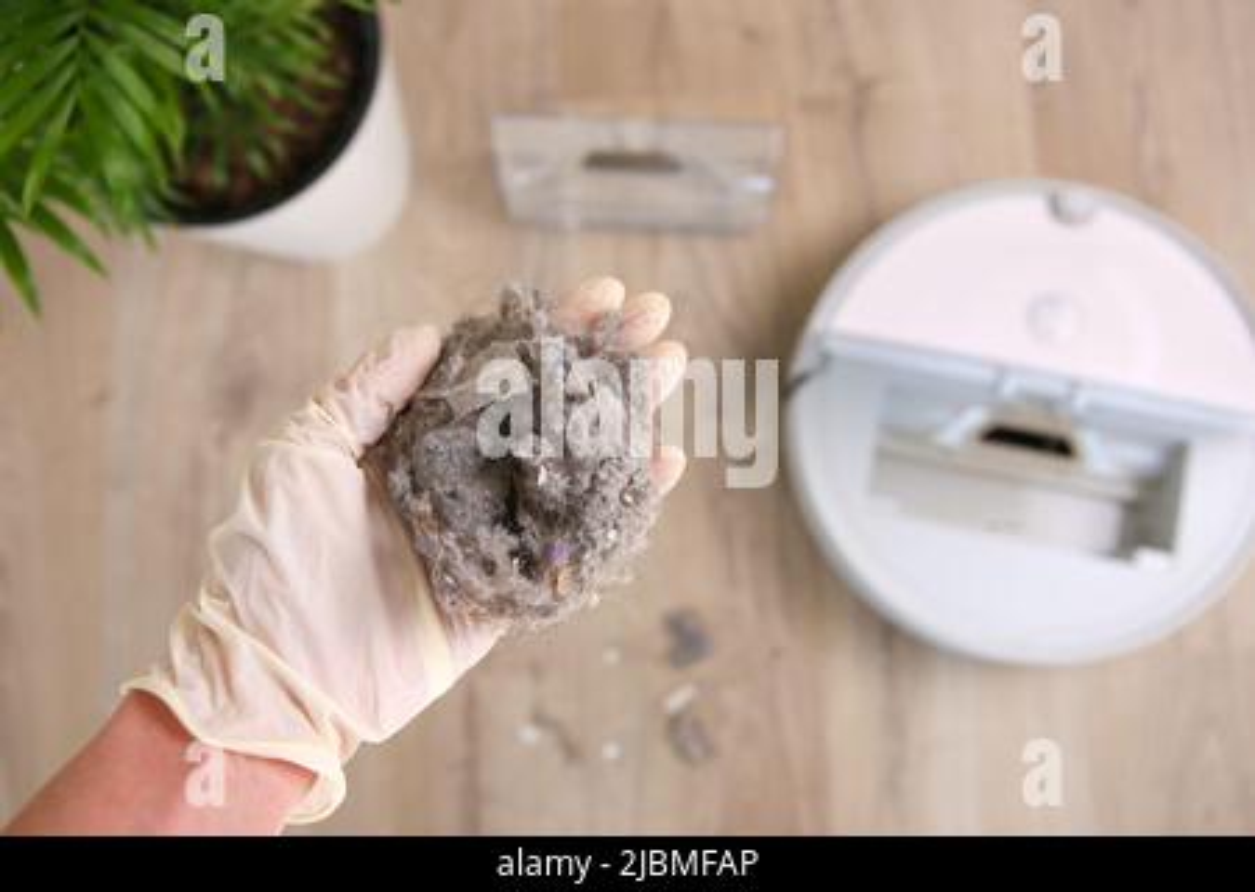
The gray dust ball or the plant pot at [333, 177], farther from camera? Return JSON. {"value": "plant pot"}
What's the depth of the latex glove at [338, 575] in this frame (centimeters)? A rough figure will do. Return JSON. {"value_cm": 66}
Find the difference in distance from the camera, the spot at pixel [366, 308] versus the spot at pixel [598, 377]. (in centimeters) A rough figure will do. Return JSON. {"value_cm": 31}
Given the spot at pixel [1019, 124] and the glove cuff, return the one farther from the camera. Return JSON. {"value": "spot at pixel [1019, 124]"}
